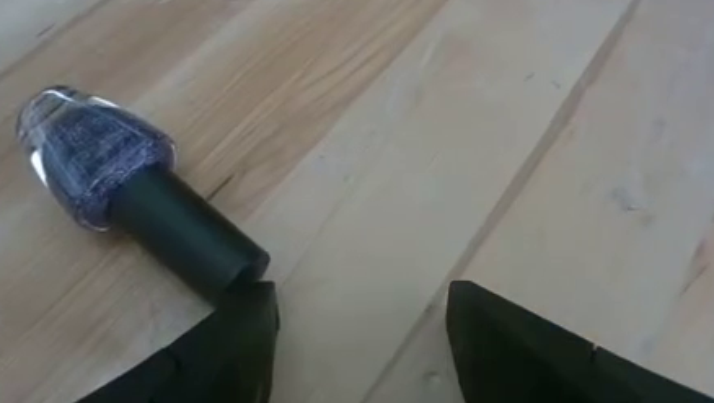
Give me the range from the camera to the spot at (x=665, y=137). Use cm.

14.6 centimeters

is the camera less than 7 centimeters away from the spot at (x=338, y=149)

no

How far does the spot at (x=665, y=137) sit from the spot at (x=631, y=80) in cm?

1.9 centimeters

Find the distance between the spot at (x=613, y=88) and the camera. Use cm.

15.1 centimeters

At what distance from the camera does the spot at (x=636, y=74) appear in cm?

15.5 centimeters

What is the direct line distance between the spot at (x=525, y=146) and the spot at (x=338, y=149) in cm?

4.8 centimeters

